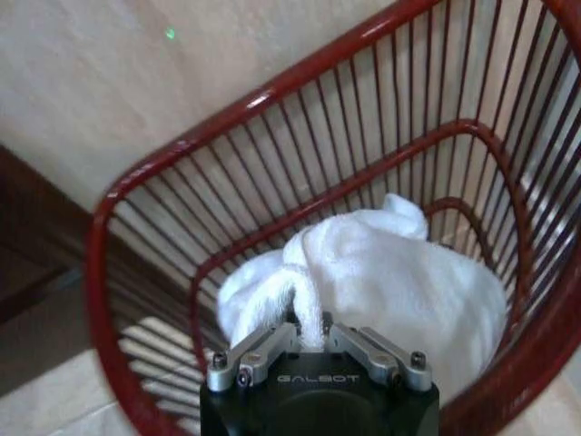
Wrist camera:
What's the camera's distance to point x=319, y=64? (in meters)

The camera is 0.270 meters from point x=319, y=64.

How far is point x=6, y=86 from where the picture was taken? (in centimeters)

Approximately 24.2 centimeters.

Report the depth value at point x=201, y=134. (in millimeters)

About 289 millimeters.

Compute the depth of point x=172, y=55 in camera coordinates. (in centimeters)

I'd estimate 25.4 centimeters.

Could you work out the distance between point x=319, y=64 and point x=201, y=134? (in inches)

Looks like 4.9 inches.

